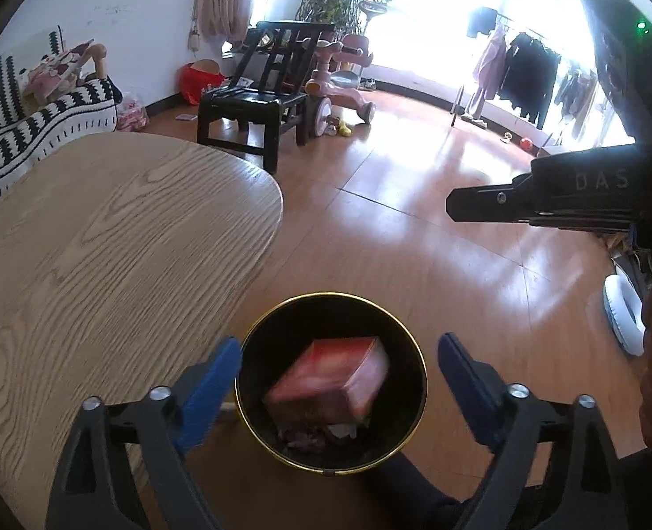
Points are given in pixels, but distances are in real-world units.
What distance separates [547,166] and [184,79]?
7.508 feet

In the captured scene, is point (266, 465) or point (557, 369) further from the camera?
point (557, 369)

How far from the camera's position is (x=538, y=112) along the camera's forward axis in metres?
1.494

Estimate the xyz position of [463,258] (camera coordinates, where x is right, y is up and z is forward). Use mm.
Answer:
(481, 21, 868)

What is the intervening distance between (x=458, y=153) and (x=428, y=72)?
4.902 feet

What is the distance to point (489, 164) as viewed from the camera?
156.6 centimetres

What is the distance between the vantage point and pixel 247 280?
0.535ft

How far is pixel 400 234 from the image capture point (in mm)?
904

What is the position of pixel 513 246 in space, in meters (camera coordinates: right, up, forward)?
(0.811, 0.080, 0.972)

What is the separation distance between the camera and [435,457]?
452 millimetres

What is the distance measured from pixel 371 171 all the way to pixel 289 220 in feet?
1.690

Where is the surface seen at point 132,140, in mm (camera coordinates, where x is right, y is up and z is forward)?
(-270, 170, 277)

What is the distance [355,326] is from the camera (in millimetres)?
413

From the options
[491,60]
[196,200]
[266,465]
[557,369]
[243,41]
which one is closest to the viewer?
[196,200]

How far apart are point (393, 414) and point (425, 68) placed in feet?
10.210

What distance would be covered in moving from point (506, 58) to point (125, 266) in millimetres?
2532

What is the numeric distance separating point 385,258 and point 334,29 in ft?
3.535

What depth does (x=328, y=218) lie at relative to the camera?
0.905 metres

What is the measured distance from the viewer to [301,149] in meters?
1.223

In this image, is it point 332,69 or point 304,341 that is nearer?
point 304,341

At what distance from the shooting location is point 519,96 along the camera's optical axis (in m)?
1.484

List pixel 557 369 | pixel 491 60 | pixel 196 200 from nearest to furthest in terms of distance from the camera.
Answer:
pixel 196 200
pixel 557 369
pixel 491 60
